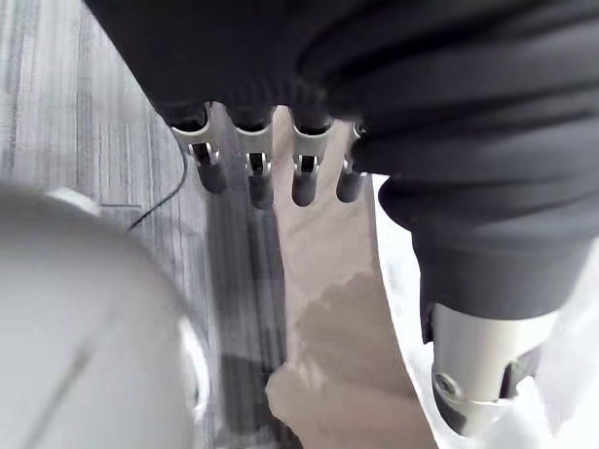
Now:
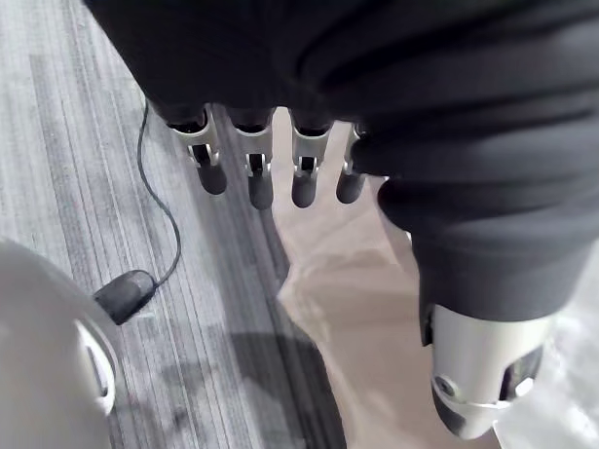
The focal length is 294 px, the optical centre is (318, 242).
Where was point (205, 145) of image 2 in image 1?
on the gripper
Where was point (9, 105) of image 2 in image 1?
[68, 13]
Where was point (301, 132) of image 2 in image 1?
on the gripper
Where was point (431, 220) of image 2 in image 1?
on the gripper
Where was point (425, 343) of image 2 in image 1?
on the gripper
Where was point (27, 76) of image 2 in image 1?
out of view
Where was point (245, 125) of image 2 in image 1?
on the gripper
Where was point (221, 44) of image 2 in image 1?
on the gripper
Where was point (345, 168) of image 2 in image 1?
on the gripper
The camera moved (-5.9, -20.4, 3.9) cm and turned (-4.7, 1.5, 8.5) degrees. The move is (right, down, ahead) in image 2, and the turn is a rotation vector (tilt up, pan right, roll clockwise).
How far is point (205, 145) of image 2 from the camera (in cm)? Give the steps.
Match in image 1: it moves with the camera, so can't triangulate
Depth: about 13.8 cm
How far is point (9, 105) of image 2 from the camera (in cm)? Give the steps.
Match in image 1: (68, 13)
Lens distortion: small
Corrected for the turn = (68, 13) rotated by (4.7, -1.5, -8.5) degrees = (1, 10)
Disparity in y = 10 - 105 = -95 px
Pixels from centre = 10 - 242 = -232 px
Depth = (focal length * move down - pixels from centre * move ahead) / disparity = (294 * (-20.4) - (-232) * 3.9) / (-95) = (-5997.6 - (-904.8)) / (-95) = -5092.8 / (-95) = 53.6 cm
